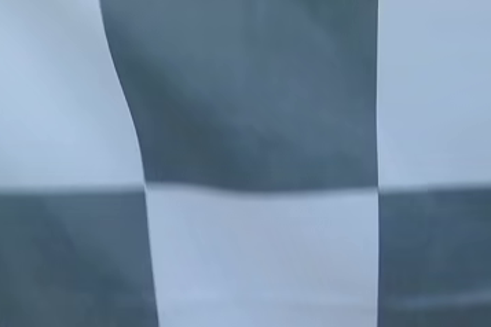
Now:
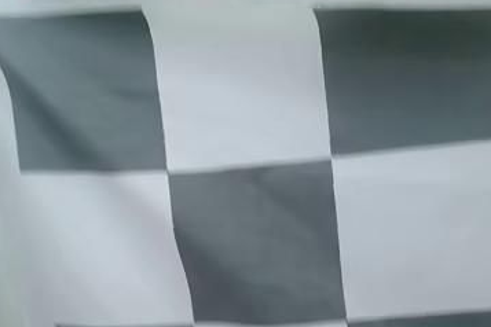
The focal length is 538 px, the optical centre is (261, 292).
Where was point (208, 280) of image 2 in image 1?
[165, 118]
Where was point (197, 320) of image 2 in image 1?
[150, 183]
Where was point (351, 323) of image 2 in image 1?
[385, 194]
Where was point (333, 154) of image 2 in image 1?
out of view
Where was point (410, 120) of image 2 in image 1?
out of view
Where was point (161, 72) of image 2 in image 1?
out of view
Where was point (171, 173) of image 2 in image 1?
out of view
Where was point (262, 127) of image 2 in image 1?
out of view
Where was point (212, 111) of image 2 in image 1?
out of view
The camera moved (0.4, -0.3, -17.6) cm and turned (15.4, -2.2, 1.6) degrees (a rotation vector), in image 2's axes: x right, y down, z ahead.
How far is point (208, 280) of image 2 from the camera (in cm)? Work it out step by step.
Same point in image 1: (165, 118)
Lens distortion: small
With the camera's turn undone = (165, 118) rotated by (-15.4, 2.2, -1.6) degrees = (188, 271)
Shift in x = 188 - 208 = -20 px
Pixels from centre = 188 - 261 = -73 px
Depth = (focal length × move right - pixels from centre × move ahead) / shift = (538 × 0.4 - (-73) × (-17.6)) / (-20) = (215.2 - 1284.8) / (-20) = -1069.6 / (-20) = 53.5 cm
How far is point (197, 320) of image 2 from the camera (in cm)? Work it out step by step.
Same point in image 1: (150, 183)
Lens distortion: small
With the camera's turn undone = (150, 183) rotated by (-15.4, 2.2, -1.6) degrees = (172, 332)
Shift in x = 172 - 197 = -25 px
Pixels from centre = 172 - 261 = -89 px
Depth = (focal length × move right - pixels from centre × move ahead) / shift = (538 × 0.4 - (-89) × (-17.6)) / (-25) = (215.2 - 1566.4) / (-25) = -1351.2 / (-25) = 54.0 cm
